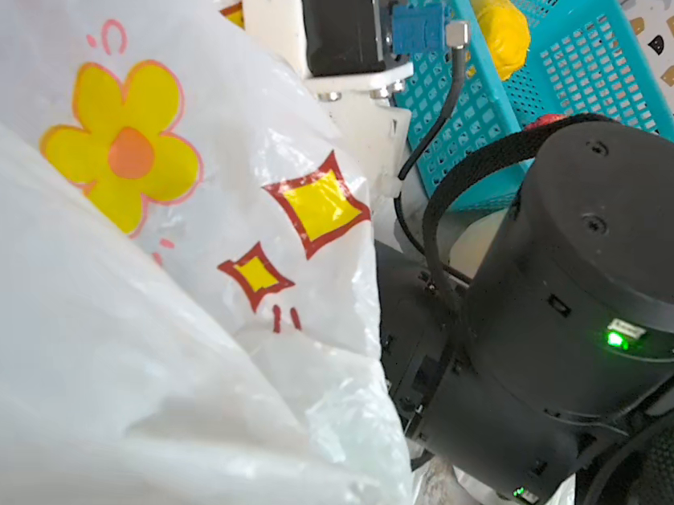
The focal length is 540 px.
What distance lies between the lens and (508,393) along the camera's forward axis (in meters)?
0.155

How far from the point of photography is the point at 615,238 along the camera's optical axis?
0.120m

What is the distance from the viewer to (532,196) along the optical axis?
0.428 feet

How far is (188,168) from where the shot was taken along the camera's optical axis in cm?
12.5

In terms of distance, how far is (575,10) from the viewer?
576 mm

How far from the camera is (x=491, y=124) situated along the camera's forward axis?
0.328m

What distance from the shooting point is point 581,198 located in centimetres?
12.7

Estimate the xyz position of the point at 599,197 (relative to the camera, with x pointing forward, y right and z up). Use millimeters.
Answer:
(129, 65, 12)

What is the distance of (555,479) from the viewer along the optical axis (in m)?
0.162

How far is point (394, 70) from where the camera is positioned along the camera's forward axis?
191mm
